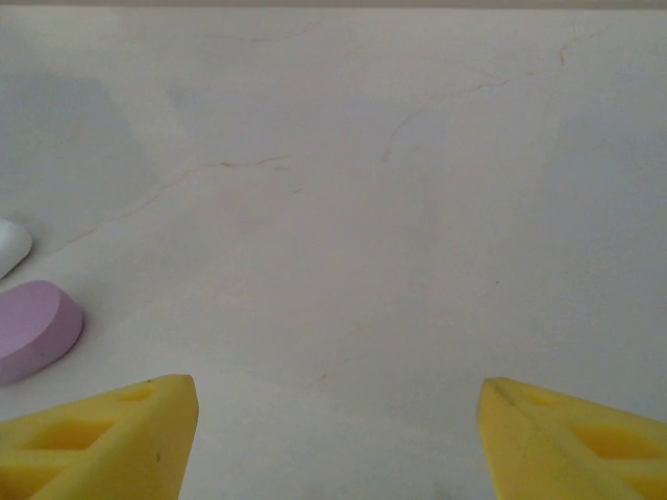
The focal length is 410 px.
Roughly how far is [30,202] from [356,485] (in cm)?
28.1

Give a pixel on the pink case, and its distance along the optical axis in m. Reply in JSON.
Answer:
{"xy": [36, 328], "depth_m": 0.187}

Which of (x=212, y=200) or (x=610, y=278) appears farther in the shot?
(x=212, y=200)

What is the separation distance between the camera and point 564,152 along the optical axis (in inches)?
9.56

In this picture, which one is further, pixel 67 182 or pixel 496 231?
pixel 67 182

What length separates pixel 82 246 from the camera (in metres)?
0.250

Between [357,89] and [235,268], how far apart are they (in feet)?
0.571

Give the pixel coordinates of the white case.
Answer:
(11, 245)

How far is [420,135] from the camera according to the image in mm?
269

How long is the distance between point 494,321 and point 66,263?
0.792 feet

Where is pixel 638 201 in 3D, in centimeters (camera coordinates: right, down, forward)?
(16.3, -2.6, 21.5)

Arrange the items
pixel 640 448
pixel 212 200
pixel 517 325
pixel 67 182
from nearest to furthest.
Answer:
pixel 640 448
pixel 517 325
pixel 212 200
pixel 67 182

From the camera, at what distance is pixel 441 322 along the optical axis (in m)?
0.189

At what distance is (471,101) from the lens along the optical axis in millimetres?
283

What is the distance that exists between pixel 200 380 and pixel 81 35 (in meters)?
0.445

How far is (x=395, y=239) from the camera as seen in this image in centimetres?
22.1

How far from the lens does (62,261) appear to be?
0.244 m

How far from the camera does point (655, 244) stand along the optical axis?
19.8 centimetres

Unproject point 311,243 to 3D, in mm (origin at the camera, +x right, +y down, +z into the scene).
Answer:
(-11, -4, 227)
